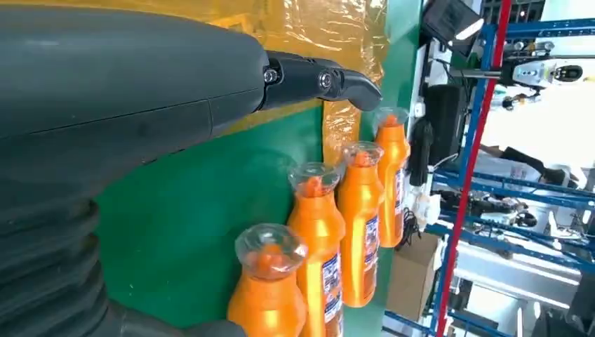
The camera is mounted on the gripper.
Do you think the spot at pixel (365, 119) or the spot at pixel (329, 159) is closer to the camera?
The spot at pixel (329, 159)
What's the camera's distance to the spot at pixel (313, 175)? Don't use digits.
Three hundred sixty-four millimetres
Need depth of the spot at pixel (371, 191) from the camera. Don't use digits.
Four hundred seventy-four millimetres
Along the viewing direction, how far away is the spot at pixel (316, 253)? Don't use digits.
Three hundred seventy-one millimetres
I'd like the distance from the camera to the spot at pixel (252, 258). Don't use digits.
Two hundred seventy-two millimetres
